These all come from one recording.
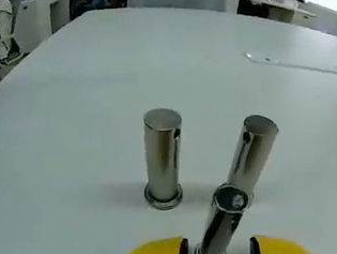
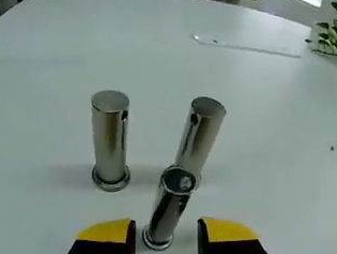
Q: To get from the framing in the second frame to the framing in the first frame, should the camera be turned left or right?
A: Left.
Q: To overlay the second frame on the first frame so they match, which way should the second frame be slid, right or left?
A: Right.
